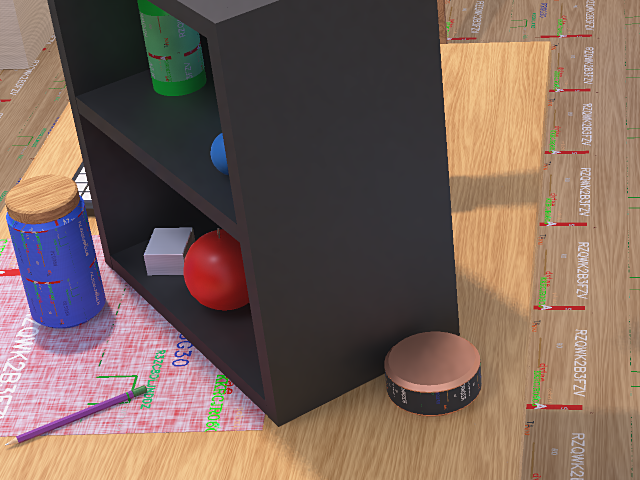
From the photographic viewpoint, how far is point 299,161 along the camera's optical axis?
120.7 centimetres

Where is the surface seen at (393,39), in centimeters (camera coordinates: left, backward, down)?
(-5.9, -120.8, -16.2)

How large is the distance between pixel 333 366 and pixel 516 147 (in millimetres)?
466

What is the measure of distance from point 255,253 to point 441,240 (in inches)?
7.79

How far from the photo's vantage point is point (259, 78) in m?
1.150

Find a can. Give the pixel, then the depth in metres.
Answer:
(433,373), 1.304 metres

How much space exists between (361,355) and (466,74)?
1.991 ft

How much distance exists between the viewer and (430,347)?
1.336 m

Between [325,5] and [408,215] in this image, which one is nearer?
[325,5]

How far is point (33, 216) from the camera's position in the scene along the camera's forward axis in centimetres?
140.5

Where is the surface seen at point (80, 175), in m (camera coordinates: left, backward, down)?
(0.272, -1.699, -0.073)

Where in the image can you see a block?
(168,250)

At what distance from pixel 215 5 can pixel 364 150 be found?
18.8 centimetres

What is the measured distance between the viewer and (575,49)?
3440 mm

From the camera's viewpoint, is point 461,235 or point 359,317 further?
point 461,235

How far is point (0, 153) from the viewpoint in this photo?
331.3cm

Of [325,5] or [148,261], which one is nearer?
[325,5]

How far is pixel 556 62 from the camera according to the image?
3.396 metres

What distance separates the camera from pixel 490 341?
54.76 inches
